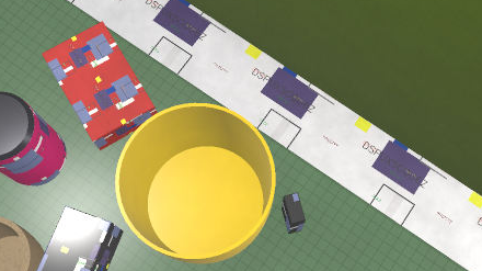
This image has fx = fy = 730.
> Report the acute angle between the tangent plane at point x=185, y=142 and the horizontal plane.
84 deg
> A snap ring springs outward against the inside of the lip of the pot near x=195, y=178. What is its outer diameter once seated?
14 cm
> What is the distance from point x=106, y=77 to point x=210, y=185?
16 cm
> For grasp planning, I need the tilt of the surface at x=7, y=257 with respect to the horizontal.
0 deg
